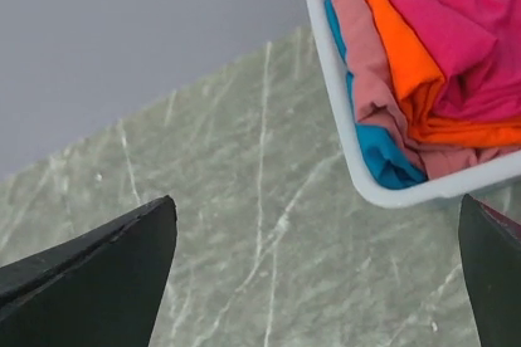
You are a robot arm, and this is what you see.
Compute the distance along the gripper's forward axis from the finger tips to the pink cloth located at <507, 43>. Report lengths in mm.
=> 268
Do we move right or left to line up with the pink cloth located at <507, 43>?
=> right
